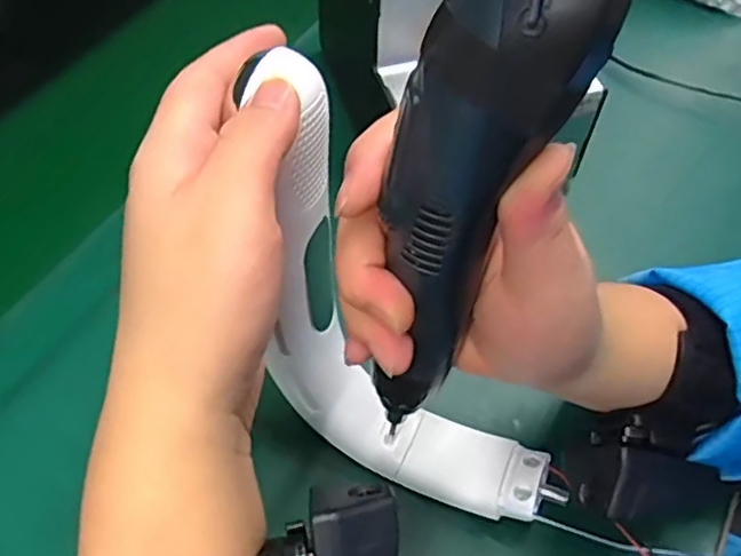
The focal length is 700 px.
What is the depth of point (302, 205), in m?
0.262
